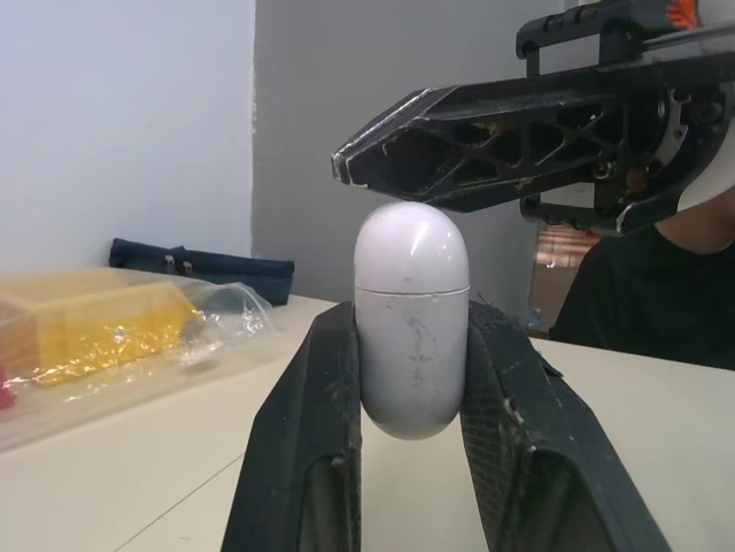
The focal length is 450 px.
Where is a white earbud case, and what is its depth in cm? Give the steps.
Position in the image: (411, 270)
Opposite edges: (411, 202), (411, 438)
Span in the image = 438 - 202 = 236 px
True span ≈ 4.2 cm
Distance from the camera = focal length * true span / span in the image = 450 * 4.2 / 236 = 8.0 cm
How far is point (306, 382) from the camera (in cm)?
6.8
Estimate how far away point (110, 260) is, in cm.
60.7
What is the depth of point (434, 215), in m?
0.081
